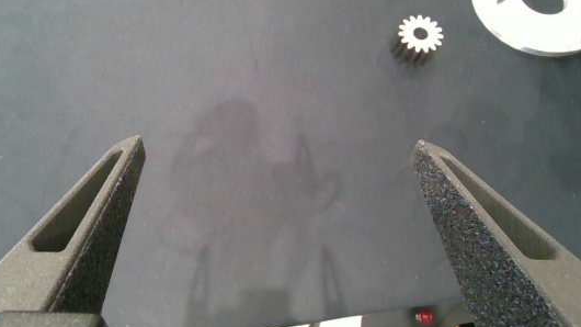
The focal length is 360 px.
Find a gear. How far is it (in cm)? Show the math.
Position in the image: (418, 38)
Edges: (400, 31), (436, 51)
Size in the image = √((436 − 400)² + (51 − 31)²) = 41 px
Actual size ≈ 3.8 cm
Depth = focal length × actual size ÷ size in the image = 360 × 3.8 ÷ 41 = 33.4 cm
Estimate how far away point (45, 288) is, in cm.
6.8
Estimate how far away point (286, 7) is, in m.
0.385
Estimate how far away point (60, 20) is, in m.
0.383
